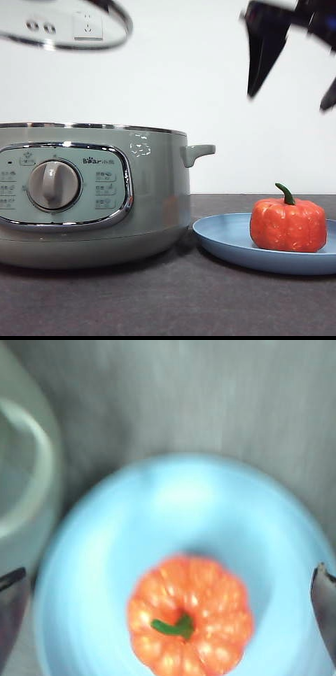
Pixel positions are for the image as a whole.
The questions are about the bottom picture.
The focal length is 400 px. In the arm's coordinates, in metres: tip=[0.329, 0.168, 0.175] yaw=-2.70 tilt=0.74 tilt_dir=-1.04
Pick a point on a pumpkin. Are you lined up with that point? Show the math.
Pumpkin: pixel (189, 620)
Spot straight below the gripper: (184, 612)
Error right in the picture ≈ 0.002 m
Error up in the picture ≈ -0.004 m
Picture right, in the arm's axes = (cos(yaw), sin(yaw)) = (cos(-2.70), sin(-2.70)) = (-0.904, -0.427)
Picture up, in the arm's axes = (-sin(yaw), cos(yaw)) = (0.427, -0.904)
Move = error right × picture right + error up × picture up = 0.002 × (-0.904, -0.427) + (-0.004) × (0.427, -0.904) = (-0.004, 0.003) m
Goal = tip + move = (0.329, 0.168) + (-0.004, 0.003) = (0.325, 0.171) m
Length of the move = √((-0.004)² + 0.003²) = 0.005 m
Lined up (within 0.02 m)? 0.005 < 0.02, so yes
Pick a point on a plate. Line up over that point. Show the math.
Plate: pixel (165, 503)
Spot straight below the gripper: (184, 612)
Error right in the picture ≈ -0.017 m
Error up in the picture ≈ 0.086 m
Picture right, in the arm's axes = (cos(yaw), sin(yaw)) = (cos(-2.70), sin(-2.70)) = (-0.904, -0.427)
Picture up, in the arm's axes = (-sin(yaw), cos(yaw)) = (0.427, -0.904)
Move = error right × picture right + error up × picture up = -0.017 × (-0.904, -0.427) + 0.086 × (0.427, -0.904) = (0.052, -0.070) m
Goal = tip + move = (0.329, 0.168) + (0.052, -0.070) = (0.381, 0.098) m
Length of the move = √(0.052² + (-0.070)²) = 0.087 m
Lined up before moving (within 0.02 m)? 0.087 ≥ 0.02, so no
